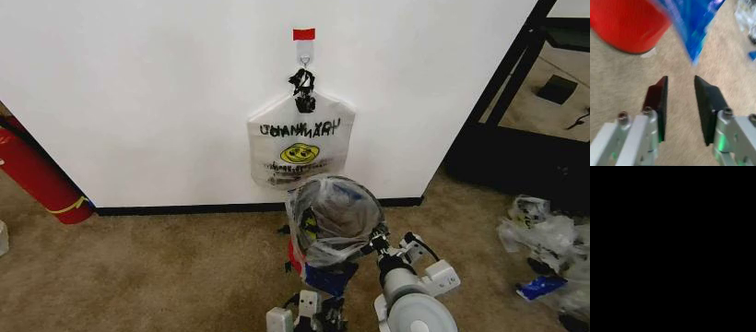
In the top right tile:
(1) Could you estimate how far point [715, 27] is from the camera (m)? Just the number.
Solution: 0.639
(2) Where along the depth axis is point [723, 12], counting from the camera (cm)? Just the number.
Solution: 73.1
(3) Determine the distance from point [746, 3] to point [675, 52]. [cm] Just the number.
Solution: 67.4
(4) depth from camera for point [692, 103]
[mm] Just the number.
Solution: 418
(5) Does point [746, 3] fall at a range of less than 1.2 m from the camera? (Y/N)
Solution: Y
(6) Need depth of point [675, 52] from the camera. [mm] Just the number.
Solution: 464
